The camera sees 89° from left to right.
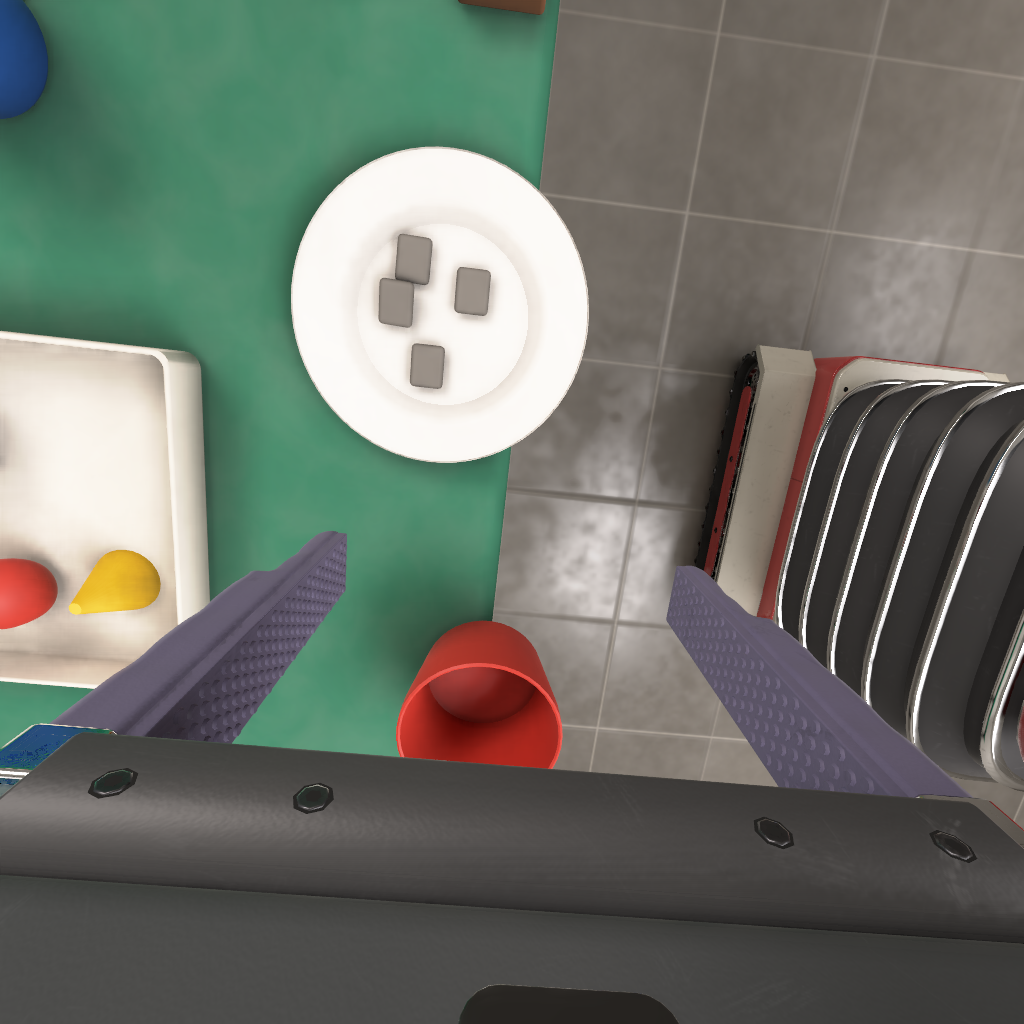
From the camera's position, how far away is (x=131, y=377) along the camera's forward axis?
0.354m

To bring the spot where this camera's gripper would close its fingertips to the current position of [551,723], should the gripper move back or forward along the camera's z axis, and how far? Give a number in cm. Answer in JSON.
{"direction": "forward", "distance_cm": 16.5}

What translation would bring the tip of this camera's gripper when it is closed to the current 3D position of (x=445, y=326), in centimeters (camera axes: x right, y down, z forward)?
(-4.4, -15.0, 14.2)

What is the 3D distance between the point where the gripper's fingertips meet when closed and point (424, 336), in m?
0.211

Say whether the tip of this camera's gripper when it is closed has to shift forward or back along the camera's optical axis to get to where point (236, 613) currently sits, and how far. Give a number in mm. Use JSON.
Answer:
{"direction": "back", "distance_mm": 78}

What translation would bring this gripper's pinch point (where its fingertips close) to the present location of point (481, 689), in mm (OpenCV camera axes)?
(-24, 117, 214)

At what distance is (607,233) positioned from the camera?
105.2cm

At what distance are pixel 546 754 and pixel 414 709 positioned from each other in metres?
0.100

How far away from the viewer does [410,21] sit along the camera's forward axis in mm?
310

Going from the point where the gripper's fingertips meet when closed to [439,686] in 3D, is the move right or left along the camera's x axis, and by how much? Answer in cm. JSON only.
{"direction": "left", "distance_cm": 5.8}

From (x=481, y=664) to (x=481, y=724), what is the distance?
0.402ft

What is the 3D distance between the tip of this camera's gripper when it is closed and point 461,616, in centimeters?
21.3

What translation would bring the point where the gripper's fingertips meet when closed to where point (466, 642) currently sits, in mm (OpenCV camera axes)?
(-31, 65, 158)

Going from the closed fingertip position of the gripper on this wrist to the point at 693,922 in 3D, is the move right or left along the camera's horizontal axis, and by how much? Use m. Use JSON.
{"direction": "right", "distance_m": 0.020}

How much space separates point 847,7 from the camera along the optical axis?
96.4 cm

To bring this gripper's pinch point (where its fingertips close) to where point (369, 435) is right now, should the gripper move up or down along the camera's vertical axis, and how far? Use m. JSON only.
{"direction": "up", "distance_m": 0.078}

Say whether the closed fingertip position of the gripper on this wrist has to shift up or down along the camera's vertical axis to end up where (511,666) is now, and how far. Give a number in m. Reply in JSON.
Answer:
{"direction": "down", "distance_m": 0.073}

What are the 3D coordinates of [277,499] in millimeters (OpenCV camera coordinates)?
(-171, -9, 381)

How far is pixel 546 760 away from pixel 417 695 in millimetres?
104

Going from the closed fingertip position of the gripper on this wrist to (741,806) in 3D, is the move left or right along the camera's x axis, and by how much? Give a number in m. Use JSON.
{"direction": "right", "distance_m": 0.032}
